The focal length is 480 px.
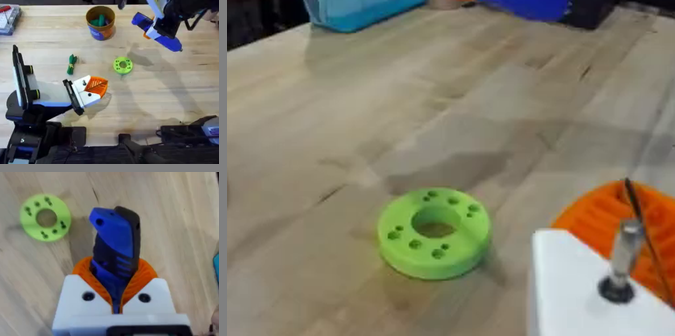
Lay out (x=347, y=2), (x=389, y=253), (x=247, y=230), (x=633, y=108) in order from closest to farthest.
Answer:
(x=389, y=253) → (x=247, y=230) → (x=633, y=108) → (x=347, y=2)

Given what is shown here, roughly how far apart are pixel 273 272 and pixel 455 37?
1.623 feet

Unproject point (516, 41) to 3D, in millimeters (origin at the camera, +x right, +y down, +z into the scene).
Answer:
(104, -201, 754)

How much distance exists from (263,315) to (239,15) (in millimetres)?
2421

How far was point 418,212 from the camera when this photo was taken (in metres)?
0.397

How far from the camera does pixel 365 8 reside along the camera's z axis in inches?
30.25

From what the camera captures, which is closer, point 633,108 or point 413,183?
point 413,183

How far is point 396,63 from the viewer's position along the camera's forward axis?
0.671m

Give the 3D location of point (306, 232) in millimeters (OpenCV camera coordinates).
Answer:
(-115, 52, 405)

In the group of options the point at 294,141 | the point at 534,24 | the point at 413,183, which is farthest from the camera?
the point at 534,24

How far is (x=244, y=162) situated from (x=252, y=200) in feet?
0.198

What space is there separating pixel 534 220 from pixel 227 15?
2.430 metres

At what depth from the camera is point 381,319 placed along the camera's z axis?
33.7 cm

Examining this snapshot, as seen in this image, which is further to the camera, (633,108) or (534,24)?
(534,24)

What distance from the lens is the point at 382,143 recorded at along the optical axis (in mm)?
513

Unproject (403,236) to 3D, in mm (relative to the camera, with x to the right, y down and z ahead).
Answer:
(-35, 52, 372)

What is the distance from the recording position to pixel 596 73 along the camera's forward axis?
2.191ft

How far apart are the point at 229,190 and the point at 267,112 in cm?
13.6

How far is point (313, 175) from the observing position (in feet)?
1.526

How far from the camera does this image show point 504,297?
35.0 cm

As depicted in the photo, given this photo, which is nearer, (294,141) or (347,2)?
(294,141)

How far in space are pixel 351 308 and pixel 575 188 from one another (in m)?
0.232

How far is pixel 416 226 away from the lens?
1.295ft
